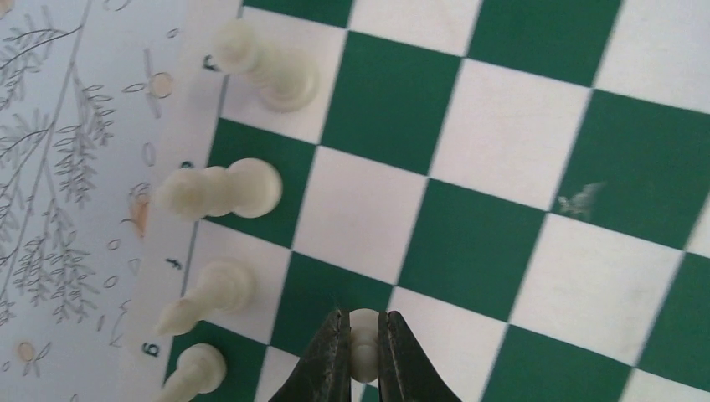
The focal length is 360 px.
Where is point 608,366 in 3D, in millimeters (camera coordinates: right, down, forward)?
(76, 50, 109)

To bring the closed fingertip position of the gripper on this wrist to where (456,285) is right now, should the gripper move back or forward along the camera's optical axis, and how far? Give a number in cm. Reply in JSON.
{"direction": "forward", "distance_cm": 2.0}

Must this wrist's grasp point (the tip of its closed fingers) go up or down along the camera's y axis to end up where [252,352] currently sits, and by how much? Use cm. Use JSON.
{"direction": "down", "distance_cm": 2.1}

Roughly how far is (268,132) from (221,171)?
0.03 m

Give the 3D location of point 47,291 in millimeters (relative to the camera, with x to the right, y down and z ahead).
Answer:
(-129, 38, 150)

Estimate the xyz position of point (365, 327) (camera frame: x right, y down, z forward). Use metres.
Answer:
(0.002, 0.035, 0.099)

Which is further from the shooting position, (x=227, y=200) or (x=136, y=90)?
(x=136, y=90)

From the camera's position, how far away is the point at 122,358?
5.68 inches

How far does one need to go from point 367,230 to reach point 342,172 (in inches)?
0.81

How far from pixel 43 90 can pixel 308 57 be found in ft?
0.36

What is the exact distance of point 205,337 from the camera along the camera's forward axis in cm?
13.5

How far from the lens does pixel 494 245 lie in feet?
0.37

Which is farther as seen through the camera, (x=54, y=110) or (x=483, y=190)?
(x=54, y=110)

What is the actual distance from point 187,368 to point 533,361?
116 millimetres

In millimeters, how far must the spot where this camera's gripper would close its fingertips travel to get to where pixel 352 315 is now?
9

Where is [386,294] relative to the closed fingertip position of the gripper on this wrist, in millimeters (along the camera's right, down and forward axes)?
(8, -3, 25)

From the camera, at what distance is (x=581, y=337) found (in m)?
0.11

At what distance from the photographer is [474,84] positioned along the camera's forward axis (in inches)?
4.25

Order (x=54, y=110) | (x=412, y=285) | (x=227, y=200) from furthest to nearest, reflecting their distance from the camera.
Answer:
(x=54, y=110), (x=412, y=285), (x=227, y=200)

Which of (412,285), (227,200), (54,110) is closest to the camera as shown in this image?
(227,200)

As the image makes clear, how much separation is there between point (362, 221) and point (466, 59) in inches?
2.32

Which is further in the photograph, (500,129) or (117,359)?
(117,359)

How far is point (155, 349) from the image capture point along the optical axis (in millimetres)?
141

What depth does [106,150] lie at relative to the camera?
13.7cm

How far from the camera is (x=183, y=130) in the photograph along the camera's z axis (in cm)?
12.8

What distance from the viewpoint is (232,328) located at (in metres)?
0.13

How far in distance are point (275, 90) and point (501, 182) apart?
0.238ft
